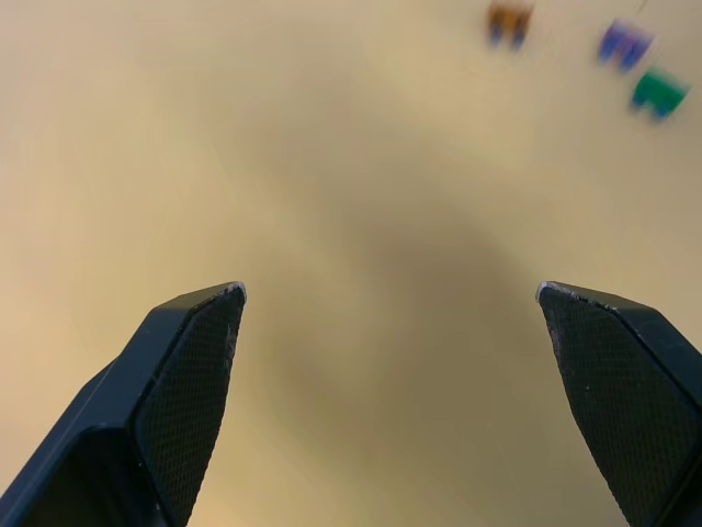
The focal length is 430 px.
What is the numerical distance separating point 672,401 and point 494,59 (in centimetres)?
17.4

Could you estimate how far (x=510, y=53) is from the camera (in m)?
0.19

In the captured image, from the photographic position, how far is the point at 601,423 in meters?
0.08

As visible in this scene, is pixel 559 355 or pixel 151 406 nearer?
pixel 151 406

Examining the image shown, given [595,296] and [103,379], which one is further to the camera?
[595,296]

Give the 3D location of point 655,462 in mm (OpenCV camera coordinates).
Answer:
(46, 30, 64)

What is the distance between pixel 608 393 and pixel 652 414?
0.01 m

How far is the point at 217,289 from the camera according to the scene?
0.314 ft

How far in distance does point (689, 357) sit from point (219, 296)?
8.0 cm

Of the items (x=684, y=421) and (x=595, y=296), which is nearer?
(x=684, y=421)

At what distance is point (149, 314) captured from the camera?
0.07 metres

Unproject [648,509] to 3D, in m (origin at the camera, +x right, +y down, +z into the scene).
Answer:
(0.045, 0.038, 0.065)

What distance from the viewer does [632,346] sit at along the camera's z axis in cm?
7.0

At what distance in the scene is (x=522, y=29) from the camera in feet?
0.65

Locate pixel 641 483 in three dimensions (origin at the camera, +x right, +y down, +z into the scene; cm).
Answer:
(4.6, 3.5, 6.7)

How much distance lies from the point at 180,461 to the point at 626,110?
0.21 m

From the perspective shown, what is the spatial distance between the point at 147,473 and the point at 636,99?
0.733ft

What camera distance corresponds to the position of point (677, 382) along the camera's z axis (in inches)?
2.39

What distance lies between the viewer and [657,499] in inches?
2.49

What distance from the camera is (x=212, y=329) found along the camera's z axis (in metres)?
0.08
